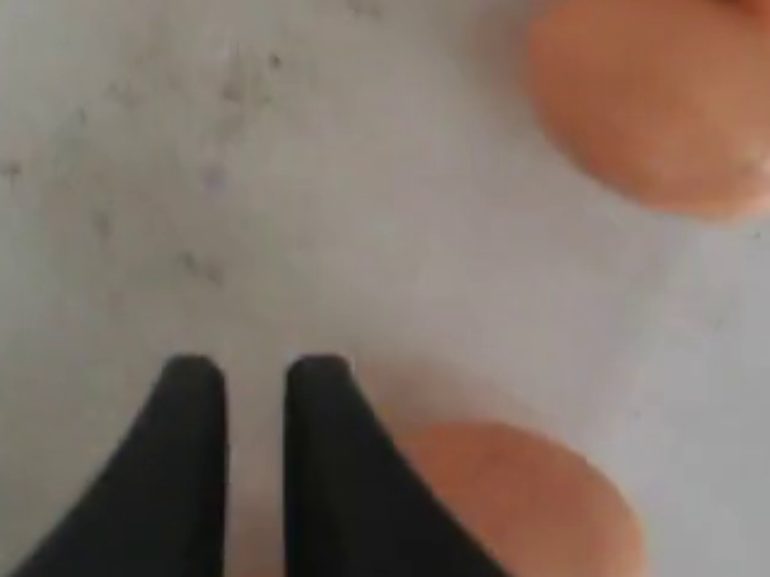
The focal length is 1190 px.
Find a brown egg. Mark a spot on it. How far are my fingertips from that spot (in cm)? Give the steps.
Where the fingertips would meet: at (269, 439), depth ~ 12.0 cm
Brown egg: at (667, 90), depth ~ 21.3 cm
Forward = object depth - fingertip depth = 21.3 - 12.0 = 9.3 cm
Right of the fingertips ~ 7.1 cm
Down from the fingertips ~ -3.8 cm
Total distance = sqrt(forward**2 + right**2 + down**2) = sqrt(9.3**2 + 7.1**2 + (-3.8)**2) = 12.3 cm
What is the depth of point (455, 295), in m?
0.250
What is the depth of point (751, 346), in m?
0.255
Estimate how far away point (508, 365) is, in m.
0.251
